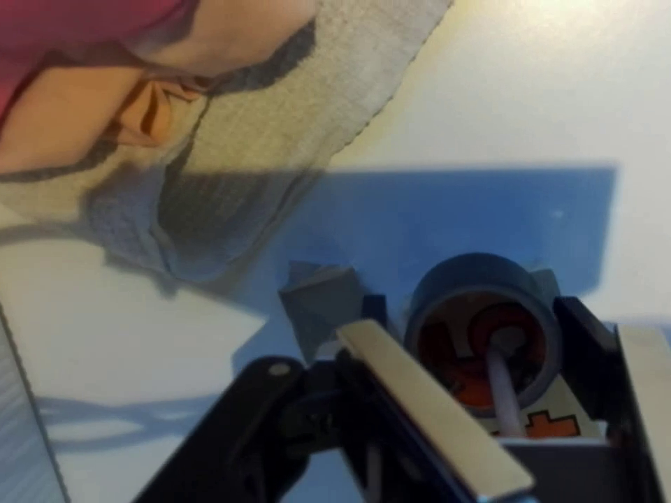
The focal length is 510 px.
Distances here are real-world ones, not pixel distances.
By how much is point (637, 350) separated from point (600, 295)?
2.41 inches

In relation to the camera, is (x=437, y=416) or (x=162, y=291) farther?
(x=162, y=291)

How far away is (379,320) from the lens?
0.144 m

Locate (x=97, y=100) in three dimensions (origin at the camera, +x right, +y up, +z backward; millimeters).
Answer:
(-70, 45, -159)

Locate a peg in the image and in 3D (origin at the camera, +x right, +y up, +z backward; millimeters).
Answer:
(502, 394), at (48, -41, -145)

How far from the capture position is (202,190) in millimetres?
185

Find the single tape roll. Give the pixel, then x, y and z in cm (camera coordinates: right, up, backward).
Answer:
(477, 270), at (4.5, -0.6, -15.8)

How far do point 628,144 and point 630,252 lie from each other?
3.6cm

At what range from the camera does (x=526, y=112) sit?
0.160 meters

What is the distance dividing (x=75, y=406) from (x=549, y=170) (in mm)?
216

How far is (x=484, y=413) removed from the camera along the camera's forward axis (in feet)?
0.509

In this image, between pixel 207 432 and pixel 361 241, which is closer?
pixel 207 432

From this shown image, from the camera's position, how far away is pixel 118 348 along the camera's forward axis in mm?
218

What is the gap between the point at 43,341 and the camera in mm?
224

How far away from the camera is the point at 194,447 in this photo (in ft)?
0.290

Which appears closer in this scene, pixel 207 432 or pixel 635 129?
pixel 207 432

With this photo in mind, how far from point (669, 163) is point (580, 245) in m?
0.037

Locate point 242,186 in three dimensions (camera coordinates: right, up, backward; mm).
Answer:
(-32, 23, -182)

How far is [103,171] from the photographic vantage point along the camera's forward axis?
18.2cm
